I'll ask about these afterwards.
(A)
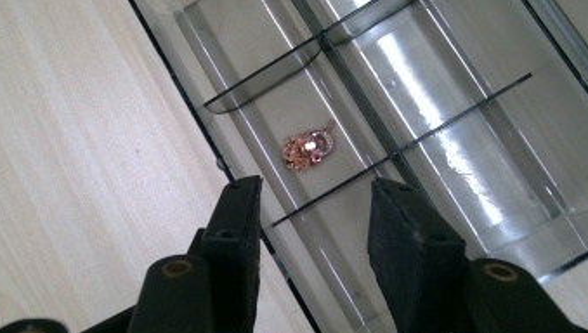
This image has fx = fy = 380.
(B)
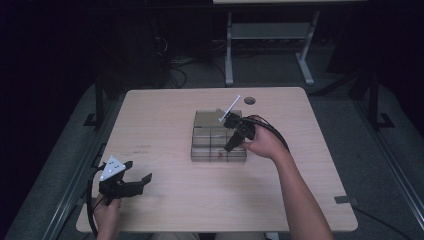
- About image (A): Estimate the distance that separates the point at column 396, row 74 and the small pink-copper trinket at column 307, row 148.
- Roughly 5.4 cm.
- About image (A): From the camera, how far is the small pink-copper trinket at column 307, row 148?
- Roughly 18.0 cm.
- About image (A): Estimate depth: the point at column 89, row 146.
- Roughly 19.3 cm.
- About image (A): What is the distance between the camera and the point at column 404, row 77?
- Roughly 18.0 cm.
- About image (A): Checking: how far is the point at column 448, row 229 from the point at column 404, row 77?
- Roughly 12.2 cm.
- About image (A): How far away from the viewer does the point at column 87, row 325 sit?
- Roughly 18.3 cm.
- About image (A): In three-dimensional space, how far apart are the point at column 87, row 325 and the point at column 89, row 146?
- Roughly 9.1 cm.
